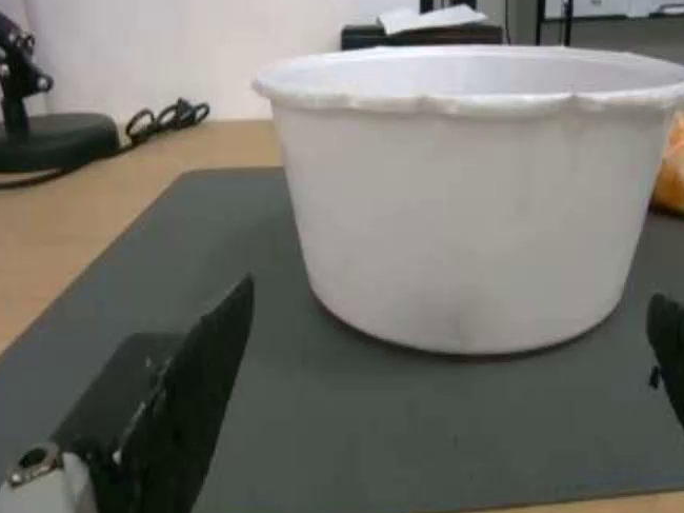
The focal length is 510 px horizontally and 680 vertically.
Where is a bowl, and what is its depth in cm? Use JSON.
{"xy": [474, 191], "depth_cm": 20.8}
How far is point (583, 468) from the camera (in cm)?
19.5
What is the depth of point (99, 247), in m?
0.370
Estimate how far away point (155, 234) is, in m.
0.383
